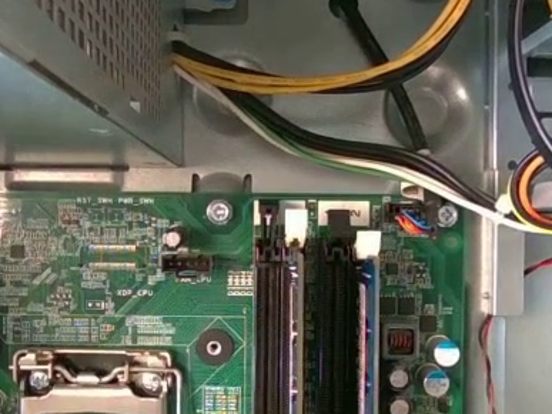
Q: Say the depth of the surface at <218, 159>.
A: roughly 190 millimeters
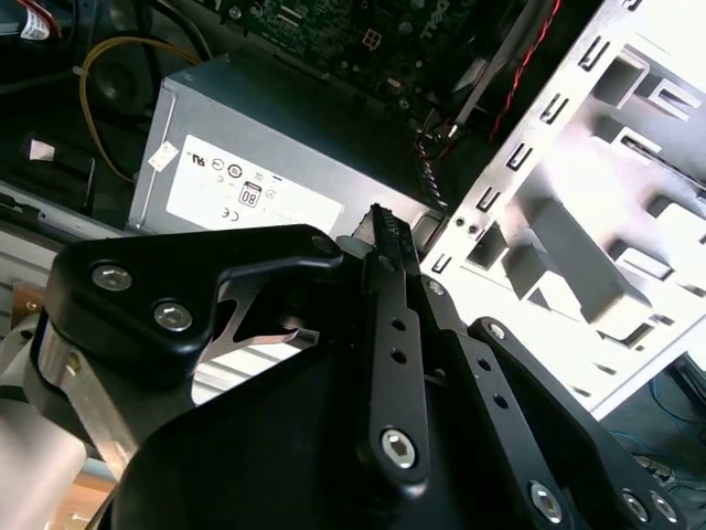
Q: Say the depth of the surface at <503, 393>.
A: roughly 87 millimeters
